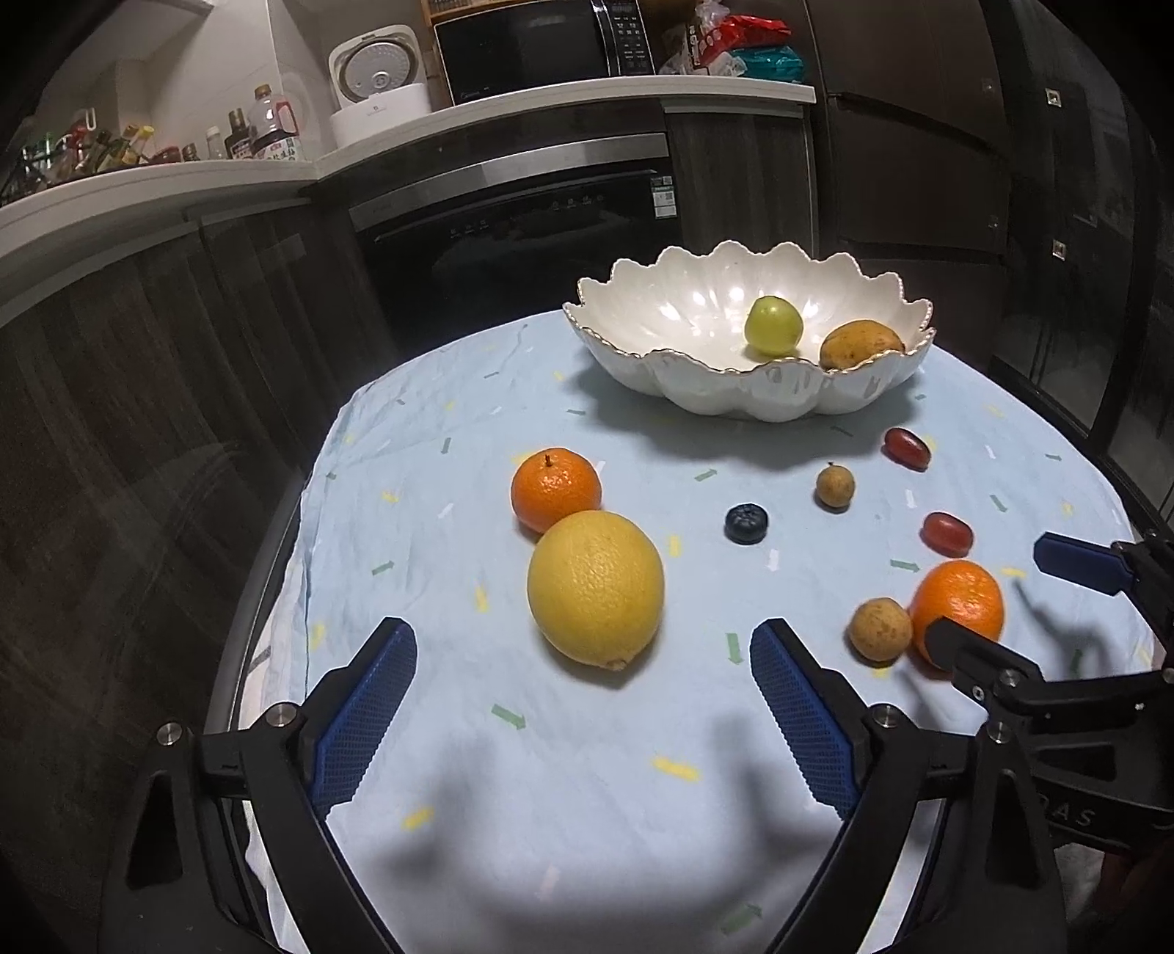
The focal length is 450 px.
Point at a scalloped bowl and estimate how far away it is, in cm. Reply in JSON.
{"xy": [662, 326], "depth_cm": 38.9}
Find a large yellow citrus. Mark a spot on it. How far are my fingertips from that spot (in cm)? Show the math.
Where the fingertips would meet: pixel (581, 615), depth ~ 13.1 cm
Large yellow citrus: pixel (596, 574), depth ~ 15.2 cm
Ahead = object depth - fingertip depth = 15.2 - 13.1 = 2.1 cm
Right of the fingertips ~ 0.5 cm
Down from the fingertips ~ -0.8 cm
Straight-line distance = sqrt(ahead**2 + right**2 + down**2) = sqrt(2.1**2 + 0.5**2 + (-0.8)**2) = 2.3 cm
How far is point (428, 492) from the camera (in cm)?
28.2
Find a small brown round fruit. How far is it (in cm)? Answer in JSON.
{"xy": [878, 630], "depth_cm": 13.9}
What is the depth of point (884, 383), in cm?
21.0
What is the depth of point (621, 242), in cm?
74.7
